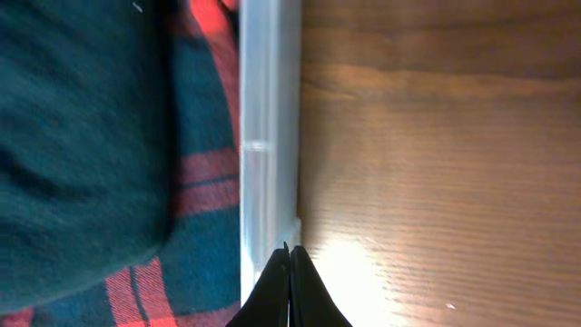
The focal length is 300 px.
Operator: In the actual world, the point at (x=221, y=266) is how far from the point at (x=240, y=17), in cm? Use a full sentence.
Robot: The point at (x=221, y=266) and the point at (x=240, y=17) sit about 18.9 cm from each other.
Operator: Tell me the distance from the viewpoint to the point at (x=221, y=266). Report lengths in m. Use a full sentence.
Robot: The point at (x=221, y=266) appears at a camera distance of 0.231 m.
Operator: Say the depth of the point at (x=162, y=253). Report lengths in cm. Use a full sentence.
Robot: The camera sees the point at (x=162, y=253) at a depth of 23.6 cm.
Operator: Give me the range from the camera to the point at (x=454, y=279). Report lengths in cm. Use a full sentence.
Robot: The distance between the lens and the point at (x=454, y=279) is 20.5 cm.
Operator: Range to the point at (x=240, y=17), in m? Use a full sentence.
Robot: Along the camera's viewing axis, the point at (x=240, y=17) is 0.215 m out.
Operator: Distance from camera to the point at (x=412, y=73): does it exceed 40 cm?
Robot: nope
